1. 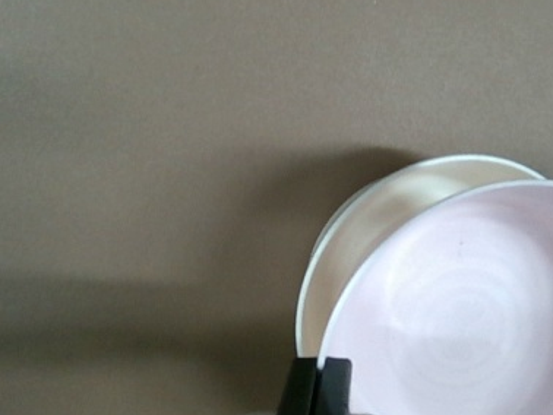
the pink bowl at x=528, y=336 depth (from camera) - 19cm
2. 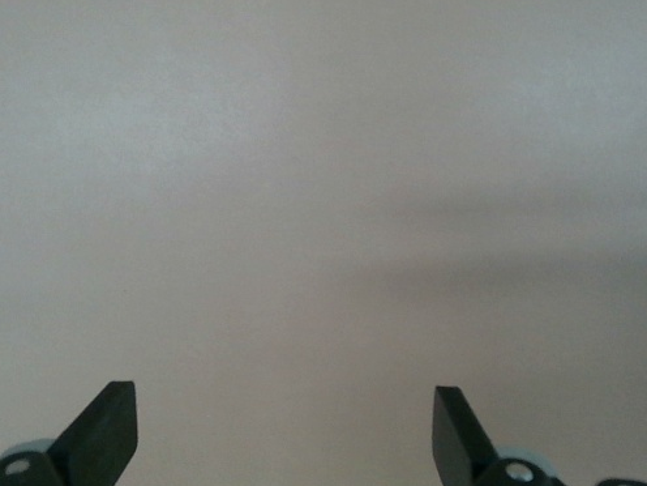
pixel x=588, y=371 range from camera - 66cm
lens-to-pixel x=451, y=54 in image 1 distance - 22cm
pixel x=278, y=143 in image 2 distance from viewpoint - 61cm
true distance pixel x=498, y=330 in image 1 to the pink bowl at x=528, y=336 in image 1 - 1cm
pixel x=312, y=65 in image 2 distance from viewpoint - 60cm
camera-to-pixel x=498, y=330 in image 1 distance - 20cm
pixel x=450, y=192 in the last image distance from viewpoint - 62cm
